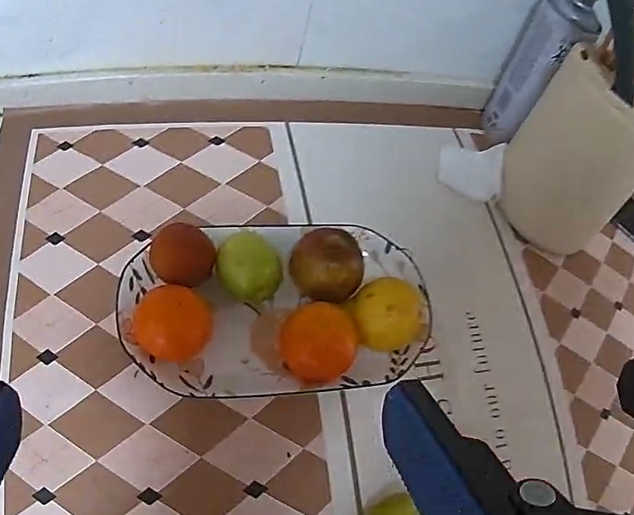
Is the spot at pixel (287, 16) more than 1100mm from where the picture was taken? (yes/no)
No.
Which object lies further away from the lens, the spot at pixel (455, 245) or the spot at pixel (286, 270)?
The spot at pixel (455, 245).
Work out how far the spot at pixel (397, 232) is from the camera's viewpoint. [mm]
~549mm.
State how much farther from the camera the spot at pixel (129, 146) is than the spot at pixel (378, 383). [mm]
~98mm.
